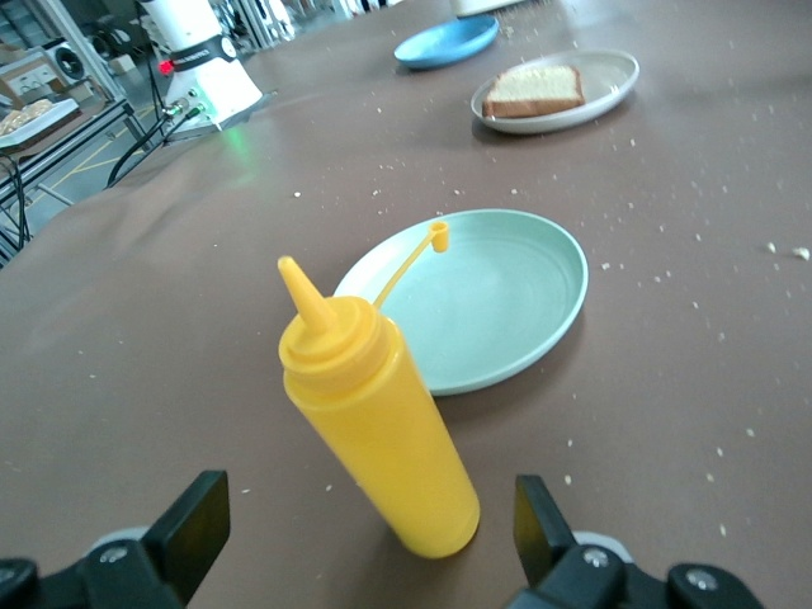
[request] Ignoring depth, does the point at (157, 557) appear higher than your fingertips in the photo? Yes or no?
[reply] No.
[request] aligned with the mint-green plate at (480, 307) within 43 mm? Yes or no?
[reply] no
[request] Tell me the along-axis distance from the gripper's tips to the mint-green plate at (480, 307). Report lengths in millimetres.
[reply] The mint-green plate at (480, 307): 218 mm.
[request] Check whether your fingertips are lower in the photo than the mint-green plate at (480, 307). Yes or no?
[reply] Yes.
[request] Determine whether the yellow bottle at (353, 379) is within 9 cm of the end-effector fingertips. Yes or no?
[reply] yes
